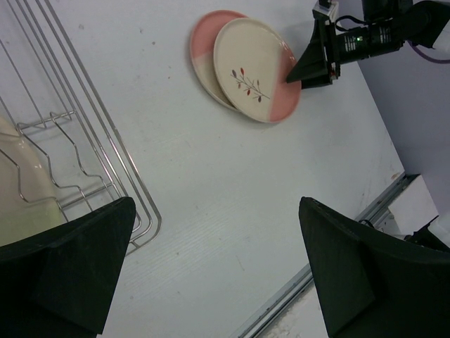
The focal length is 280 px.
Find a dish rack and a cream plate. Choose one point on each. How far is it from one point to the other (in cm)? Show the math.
Dish rack: pixel (50, 100), depth ~ 37.0 cm
Cream plate: pixel (254, 60), depth ~ 54.3 cm
Offset across the image ~ 31.9 cm
Depth offset = 54.3 - 37.0 = 17.3 cm
Straight-line distance = sqrt(offset across the image**2 + depth offset**2) = sqrt(31.9**2 + 17.3**2) = 36.3 cm
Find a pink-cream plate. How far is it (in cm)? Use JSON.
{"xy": [205, 32], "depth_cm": 50.0}
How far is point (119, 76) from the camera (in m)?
0.419
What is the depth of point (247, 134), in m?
0.516
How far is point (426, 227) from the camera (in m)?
0.512
